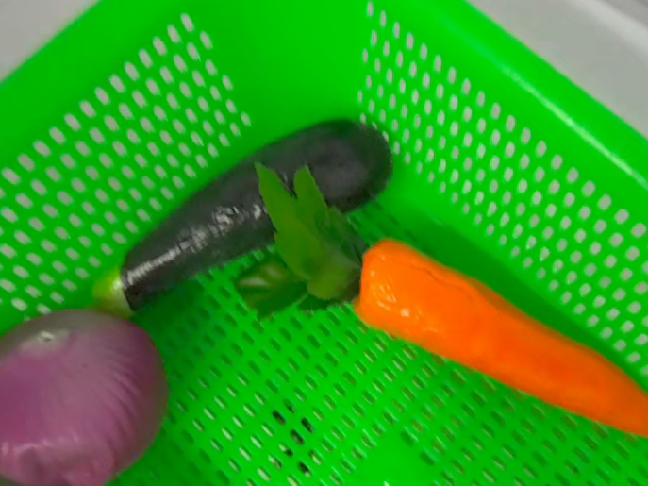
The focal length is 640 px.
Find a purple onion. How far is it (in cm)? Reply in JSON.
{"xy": [60, 405], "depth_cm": 22.7}
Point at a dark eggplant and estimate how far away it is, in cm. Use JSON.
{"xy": [218, 228], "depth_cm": 27.7}
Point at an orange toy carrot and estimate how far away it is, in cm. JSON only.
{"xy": [413, 299], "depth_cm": 26.0}
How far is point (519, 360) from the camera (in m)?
0.264
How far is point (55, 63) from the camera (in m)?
0.233
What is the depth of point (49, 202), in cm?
25.3
